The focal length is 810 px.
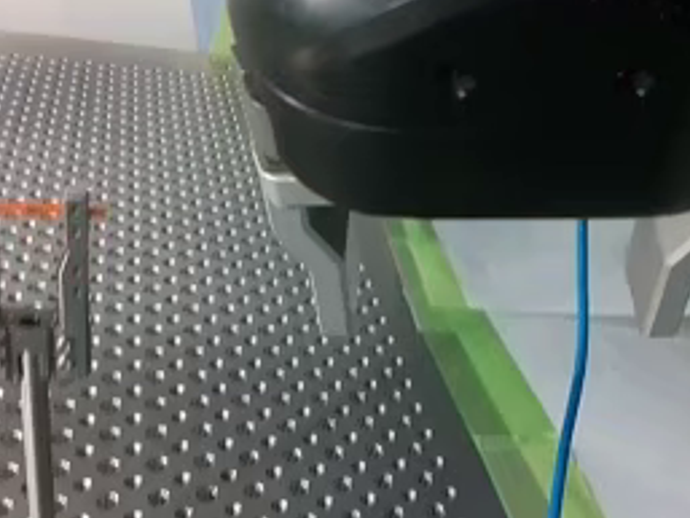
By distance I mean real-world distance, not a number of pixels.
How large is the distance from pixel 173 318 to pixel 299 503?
15.1cm

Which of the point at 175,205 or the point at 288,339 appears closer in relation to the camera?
the point at 288,339

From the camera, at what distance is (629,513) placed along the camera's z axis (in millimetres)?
385

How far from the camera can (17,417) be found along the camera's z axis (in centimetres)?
38.6

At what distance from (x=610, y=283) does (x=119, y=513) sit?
15.59 inches

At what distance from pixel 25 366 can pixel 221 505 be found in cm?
13.3

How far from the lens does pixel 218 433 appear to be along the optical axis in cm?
39.4

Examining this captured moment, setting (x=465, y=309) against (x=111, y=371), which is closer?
(x=111, y=371)

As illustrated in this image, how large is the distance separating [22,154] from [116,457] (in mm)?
313

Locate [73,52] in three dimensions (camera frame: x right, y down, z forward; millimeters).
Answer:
(-252, -193, 807)

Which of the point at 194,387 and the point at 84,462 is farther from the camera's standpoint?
the point at 194,387

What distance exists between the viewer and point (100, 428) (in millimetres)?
387

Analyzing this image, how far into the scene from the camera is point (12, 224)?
530mm

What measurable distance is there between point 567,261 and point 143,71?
439 mm

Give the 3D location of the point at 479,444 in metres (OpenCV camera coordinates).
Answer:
(0.069, 0.096, 0.413)

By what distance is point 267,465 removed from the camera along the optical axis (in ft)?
1.246

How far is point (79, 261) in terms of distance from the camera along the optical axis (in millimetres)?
240

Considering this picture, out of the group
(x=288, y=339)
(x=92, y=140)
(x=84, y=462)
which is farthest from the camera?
(x=92, y=140)

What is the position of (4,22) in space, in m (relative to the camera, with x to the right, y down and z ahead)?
(-0.478, -0.333, 1.231)

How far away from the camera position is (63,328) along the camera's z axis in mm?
251

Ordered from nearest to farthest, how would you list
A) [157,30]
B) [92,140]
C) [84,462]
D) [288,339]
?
[84,462] → [288,339] → [92,140] → [157,30]

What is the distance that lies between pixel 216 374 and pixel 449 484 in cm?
13.4

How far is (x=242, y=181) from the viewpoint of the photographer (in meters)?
0.632
